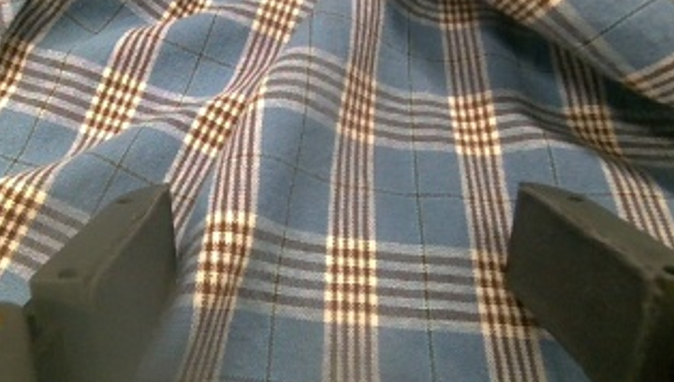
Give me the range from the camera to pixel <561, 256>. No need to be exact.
Approx. 8 cm.
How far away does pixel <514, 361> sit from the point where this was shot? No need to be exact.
Approx. 10 cm.
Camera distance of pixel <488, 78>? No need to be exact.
Approx. 14 cm.
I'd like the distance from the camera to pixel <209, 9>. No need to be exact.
Approx. 14 cm.
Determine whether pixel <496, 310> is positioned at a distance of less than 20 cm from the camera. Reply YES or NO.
YES.
